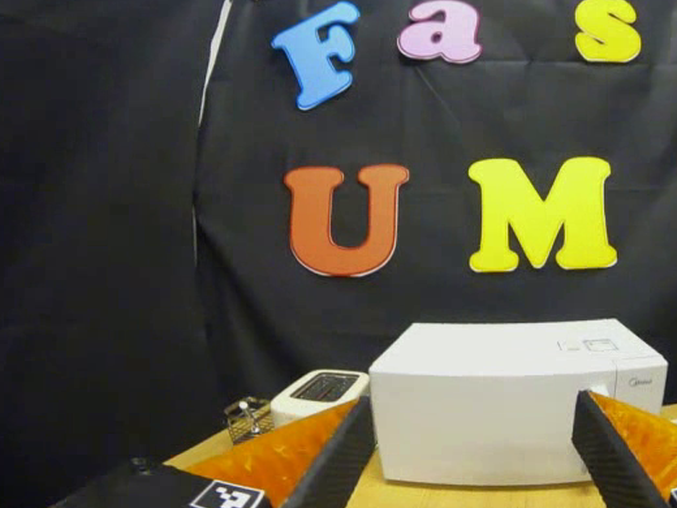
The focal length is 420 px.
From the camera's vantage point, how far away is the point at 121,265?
891 mm

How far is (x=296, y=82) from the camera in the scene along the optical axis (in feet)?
3.431

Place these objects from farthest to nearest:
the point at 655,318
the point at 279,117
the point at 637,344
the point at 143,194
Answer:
1. the point at 279,117
2. the point at 143,194
3. the point at 655,318
4. the point at 637,344

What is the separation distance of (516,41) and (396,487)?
1.133 m

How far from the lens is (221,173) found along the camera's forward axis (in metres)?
1.045

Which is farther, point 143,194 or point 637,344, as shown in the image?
point 143,194

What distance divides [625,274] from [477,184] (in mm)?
421

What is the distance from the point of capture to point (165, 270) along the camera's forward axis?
979 millimetres

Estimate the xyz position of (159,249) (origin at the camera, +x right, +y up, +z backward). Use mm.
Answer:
(-450, 3, -967)

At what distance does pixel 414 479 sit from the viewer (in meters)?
0.533

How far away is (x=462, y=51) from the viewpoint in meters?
0.911

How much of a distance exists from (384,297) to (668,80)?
36.78 inches

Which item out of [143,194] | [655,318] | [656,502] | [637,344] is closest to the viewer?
[656,502]

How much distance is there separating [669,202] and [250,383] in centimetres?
117.2

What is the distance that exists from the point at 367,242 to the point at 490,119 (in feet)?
1.464

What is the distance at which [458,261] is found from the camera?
912 millimetres

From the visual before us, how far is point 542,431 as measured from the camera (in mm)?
455

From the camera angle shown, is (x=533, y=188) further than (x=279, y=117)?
No

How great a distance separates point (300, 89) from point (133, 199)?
1.758ft

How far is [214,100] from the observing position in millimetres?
1052

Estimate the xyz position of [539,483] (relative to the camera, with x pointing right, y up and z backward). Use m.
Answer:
(0.249, -0.387, -0.464)

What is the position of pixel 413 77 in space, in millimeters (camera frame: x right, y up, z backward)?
(166, 508, -962)
